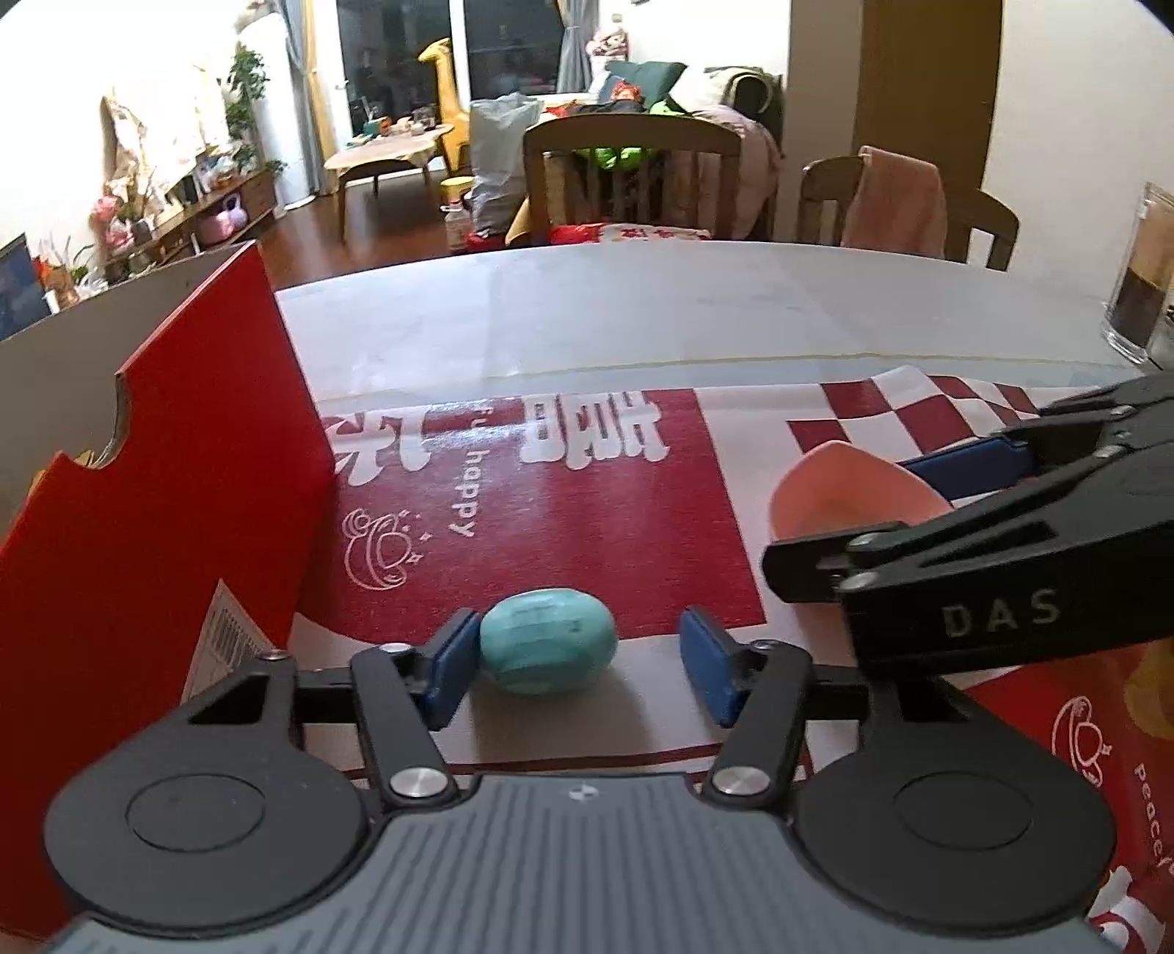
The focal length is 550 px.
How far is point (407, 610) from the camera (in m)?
0.176
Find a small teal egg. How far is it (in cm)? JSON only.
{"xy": [544, 641], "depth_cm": 14.2}
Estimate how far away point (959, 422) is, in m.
0.218
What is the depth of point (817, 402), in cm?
25.0
